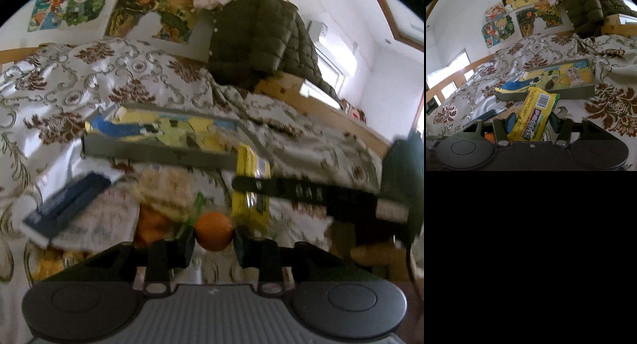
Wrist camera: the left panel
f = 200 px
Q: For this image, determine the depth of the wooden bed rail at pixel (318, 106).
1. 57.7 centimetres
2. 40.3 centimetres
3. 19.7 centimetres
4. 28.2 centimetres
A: 1
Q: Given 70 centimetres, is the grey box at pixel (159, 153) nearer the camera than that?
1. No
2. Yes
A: 2
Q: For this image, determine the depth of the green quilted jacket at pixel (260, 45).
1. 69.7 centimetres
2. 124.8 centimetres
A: 1
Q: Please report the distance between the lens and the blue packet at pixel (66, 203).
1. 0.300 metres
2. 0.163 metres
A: 2
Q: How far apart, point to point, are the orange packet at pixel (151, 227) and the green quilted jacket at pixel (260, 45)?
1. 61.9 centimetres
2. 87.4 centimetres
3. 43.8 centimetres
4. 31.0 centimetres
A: 2
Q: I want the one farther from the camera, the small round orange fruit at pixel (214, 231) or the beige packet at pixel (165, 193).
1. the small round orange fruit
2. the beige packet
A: 2
